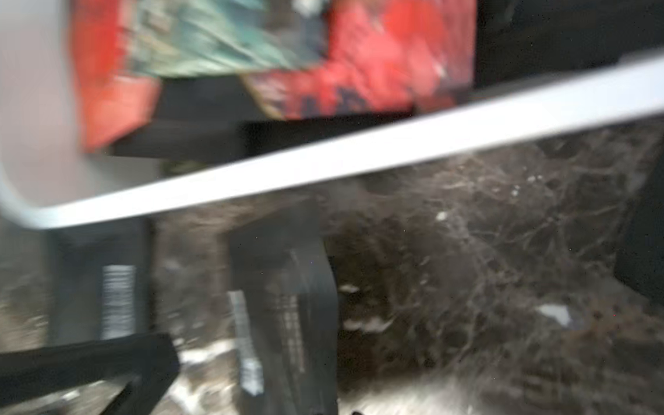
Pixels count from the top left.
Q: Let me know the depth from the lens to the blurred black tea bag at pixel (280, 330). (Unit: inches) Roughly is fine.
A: 6 in
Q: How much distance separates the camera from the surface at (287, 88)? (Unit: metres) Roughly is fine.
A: 0.09 m
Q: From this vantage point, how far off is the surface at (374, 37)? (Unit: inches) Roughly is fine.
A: 3 in
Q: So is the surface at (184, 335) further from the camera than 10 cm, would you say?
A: yes
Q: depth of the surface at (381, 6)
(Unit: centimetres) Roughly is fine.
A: 8 cm
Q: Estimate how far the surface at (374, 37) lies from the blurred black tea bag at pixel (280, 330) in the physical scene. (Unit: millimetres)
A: 111 mm
